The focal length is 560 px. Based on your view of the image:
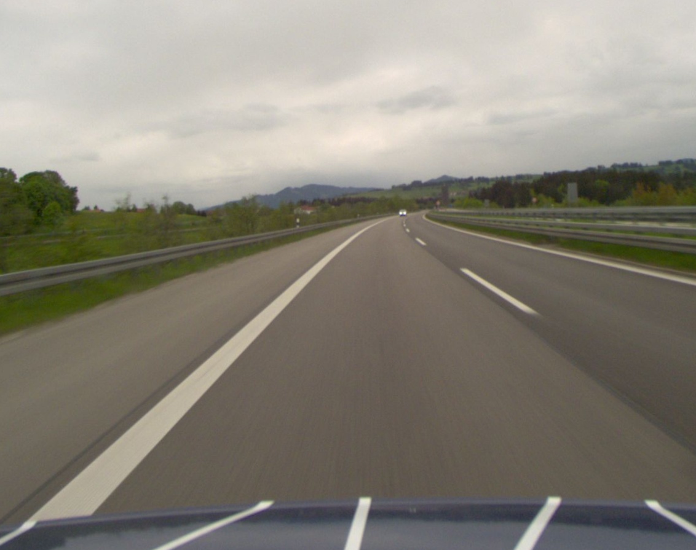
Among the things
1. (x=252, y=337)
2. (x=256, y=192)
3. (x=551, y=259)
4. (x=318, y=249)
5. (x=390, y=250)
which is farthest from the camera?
(x=256, y=192)

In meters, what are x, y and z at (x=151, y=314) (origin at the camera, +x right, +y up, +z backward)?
(-3.39, -0.66, -9.89)

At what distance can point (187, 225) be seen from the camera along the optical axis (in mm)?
34448

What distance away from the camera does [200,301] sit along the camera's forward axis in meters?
11.2

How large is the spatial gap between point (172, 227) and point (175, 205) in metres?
1.38

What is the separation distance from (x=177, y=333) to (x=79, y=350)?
4.27 ft

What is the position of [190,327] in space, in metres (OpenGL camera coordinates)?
(-2.37, -0.77, -8.63)

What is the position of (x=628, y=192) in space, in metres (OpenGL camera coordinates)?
(37.23, 10.99, -72.54)

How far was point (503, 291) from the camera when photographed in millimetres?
10646

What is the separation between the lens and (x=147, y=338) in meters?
7.97

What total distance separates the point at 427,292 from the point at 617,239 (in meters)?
8.12

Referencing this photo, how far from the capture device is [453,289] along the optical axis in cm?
1107

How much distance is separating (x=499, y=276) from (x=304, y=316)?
5523 mm

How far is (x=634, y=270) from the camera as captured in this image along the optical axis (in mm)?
13235

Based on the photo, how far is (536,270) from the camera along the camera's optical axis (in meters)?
13.8

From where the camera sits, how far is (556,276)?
12508 millimetres

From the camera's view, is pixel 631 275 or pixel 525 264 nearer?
pixel 631 275

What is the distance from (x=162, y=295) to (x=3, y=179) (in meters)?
20.8

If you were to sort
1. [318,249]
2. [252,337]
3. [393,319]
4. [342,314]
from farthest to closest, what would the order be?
1. [318,249]
2. [342,314]
3. [393,319]
4. [252,337]

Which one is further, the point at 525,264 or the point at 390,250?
the point at 390,250

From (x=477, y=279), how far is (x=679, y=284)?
3.97 metres

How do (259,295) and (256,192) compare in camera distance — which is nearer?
(259,295)

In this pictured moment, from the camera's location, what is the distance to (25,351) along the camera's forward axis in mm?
7560
